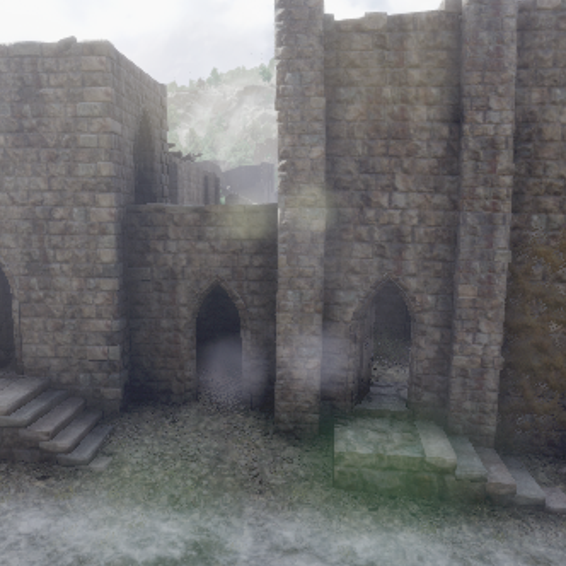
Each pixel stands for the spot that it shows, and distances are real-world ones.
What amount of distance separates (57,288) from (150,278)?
2.75 m

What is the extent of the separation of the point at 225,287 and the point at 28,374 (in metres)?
6.57

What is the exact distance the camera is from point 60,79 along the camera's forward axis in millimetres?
15351

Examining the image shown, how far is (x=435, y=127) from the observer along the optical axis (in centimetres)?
1498

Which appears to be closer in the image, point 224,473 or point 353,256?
point 224,473

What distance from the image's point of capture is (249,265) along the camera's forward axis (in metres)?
16.9

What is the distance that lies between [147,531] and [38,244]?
28.6 feet

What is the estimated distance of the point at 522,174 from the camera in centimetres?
1493

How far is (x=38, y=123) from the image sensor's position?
1556 centimetres

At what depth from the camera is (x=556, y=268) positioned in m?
15.1

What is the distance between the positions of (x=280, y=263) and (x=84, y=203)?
19.6 feet

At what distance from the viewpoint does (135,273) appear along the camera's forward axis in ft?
56.0

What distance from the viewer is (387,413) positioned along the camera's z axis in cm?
1618

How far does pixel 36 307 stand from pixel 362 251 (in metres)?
9.83

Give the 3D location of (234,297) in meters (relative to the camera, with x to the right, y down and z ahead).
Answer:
(-1.54, 0.44, 16.97)

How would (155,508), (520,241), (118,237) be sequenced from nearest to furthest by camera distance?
(155,508) → (520,241) → (118,237)

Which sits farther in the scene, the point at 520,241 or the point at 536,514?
the point at 520,241

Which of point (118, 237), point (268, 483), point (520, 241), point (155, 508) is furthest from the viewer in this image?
point (118, 237)

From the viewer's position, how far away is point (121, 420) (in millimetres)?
16490

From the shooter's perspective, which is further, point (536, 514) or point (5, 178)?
point (5, 178)

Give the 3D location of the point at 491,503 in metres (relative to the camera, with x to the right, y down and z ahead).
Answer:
(5.23, 5.54, 13.84)

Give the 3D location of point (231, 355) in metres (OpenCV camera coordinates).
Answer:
(-1.99, 2.72, 20.59)

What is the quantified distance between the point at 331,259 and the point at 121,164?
22.8ft
